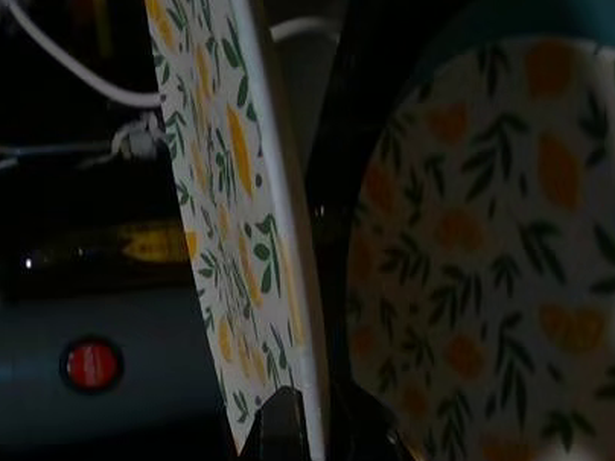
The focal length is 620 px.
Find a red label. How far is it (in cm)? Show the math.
Position in the image: (92, 361)
Edges: (66, 366), (117, 366)
Span in the image = 117 - 66 = 51 px
Actual span ≈ 3.8 cm
Distance from the camera = focal length · actual span / span in the image = 620 · 3.8 / 51 = 46.2 cm
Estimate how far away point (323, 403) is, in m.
0.09
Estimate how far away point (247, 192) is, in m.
0.14
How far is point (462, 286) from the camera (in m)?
0.18
